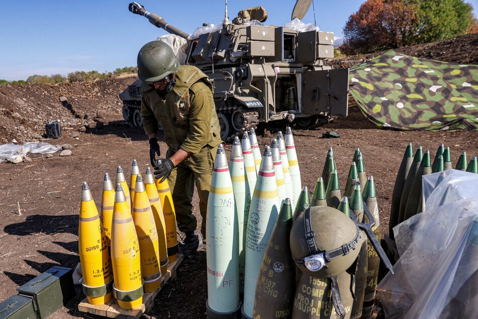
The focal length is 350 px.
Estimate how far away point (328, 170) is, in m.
2.680
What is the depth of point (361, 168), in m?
2.730
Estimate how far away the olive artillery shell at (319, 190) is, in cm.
193.0
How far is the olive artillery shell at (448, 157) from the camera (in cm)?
272.5
